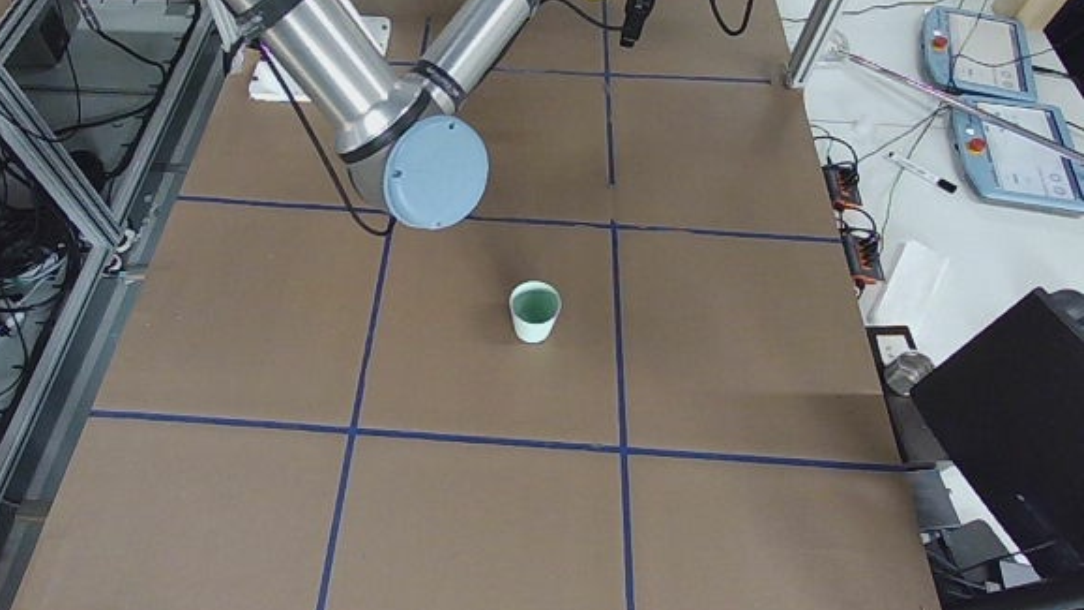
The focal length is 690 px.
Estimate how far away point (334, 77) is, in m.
0.667
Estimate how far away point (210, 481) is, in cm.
98.1
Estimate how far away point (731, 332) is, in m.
1.119
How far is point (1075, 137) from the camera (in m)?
1.488
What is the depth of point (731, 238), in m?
1.223
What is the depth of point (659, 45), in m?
1.522
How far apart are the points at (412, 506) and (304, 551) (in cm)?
15.4
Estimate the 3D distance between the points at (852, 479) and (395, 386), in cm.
67.3
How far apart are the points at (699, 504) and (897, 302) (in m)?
0.592
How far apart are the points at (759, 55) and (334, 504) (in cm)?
124.1
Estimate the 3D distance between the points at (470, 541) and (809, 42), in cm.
109.7
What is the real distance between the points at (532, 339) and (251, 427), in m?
0.445
